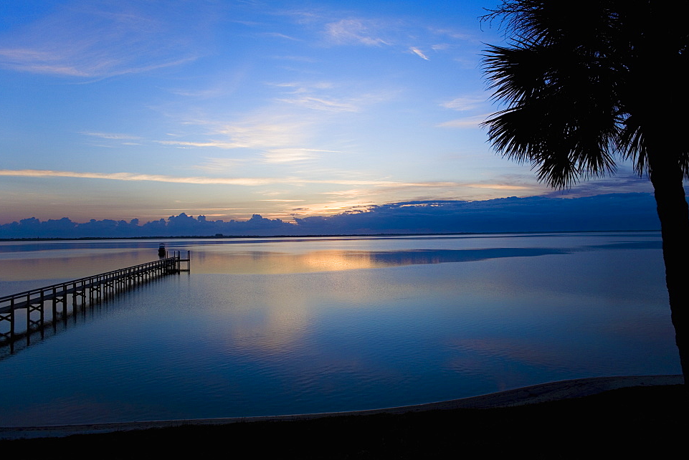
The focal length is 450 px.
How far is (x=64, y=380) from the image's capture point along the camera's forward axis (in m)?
12.8

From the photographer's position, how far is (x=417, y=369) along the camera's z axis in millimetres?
13263

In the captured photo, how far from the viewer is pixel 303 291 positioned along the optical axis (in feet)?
103

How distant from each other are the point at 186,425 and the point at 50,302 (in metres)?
25.9

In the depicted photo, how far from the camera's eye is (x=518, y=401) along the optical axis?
9098mm

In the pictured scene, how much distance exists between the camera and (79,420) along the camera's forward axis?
385 inches

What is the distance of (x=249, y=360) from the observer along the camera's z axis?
14.4 m

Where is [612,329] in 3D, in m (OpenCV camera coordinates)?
(10.71, 4.00, 17.94)

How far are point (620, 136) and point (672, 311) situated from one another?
11.1 ft

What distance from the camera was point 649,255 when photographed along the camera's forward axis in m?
60.4

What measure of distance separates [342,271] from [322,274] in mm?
3294

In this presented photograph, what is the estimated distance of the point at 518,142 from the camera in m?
6.43

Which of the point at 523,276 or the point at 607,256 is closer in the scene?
the point at 523,276

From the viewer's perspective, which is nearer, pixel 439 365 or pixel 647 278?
pixel 439 365

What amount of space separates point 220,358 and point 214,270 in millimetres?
38321

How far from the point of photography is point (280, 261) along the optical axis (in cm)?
6468

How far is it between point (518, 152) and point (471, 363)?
8.85 metres

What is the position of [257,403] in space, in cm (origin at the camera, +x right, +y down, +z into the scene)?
(-207, 412, 1073)

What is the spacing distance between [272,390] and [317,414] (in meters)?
3.05

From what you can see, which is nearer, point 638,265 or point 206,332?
point 206,332

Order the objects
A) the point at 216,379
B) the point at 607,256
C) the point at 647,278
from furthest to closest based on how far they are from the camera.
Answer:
the point at 607,256, the point at 647,278, the point at 216,379

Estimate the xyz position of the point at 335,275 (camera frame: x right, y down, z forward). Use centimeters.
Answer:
(-90, 437, 4325)

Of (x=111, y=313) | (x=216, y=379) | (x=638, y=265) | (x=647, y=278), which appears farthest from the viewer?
(x=638, y=265)
